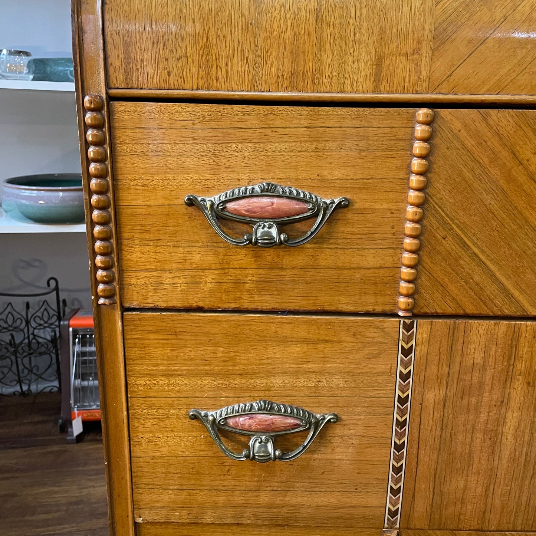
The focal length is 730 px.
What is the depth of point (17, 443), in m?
0.885
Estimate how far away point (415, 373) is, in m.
0.591
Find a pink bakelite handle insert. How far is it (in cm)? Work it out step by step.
Position in the image: (267, 207)
Endpoints: (225, 206), (309, 207)
Apparent size = sqrt((309 - 225)^2 + (207 - 206)^2) = 84 px
Actual size ≈ 6.3 cm
Distance from the camera = focal length * actual size / apparent size = 730 * 6.3 / 84 = 54.8 cm
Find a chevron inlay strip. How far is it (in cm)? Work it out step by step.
Position in the image: (400, 421)
Endpoints: (392, 527), (408, 320)
Apparent size = sqrt((408 - 392)^2 + (527 - 320)^2) = 208 px
Actual size ≈ 17.0 cm
Distance from the camera = focal length * actual size / apparent size = 730 * 17.0 / 208 = 59.7 cm
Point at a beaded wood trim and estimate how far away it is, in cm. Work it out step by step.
Position in the image: (99, 197)
Endpoints: (93, 95), (108, 304)
Apparent size = sqrt((108 - 93)^2 + (304 - 95)^2) = 210 px
Actual size ≈ 15.9 cm
Distance from the camera = focal length * actual size / apparent size = 730 * 15.9 / 210 = 55.3 cm
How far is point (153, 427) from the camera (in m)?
0.606
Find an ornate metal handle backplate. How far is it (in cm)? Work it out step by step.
Position in the image: (266, 213)
Endpoints: (184, 201), (345, 206)
Apparent size = sqrt((345 - 184)^2 + (206 - 201)^2) = 161 px
Actual size ≈ 12.2 cm
Distance from the camera = focal length * actual size / apparent size = 730 * 12.2 / 161 = 55.3 cm
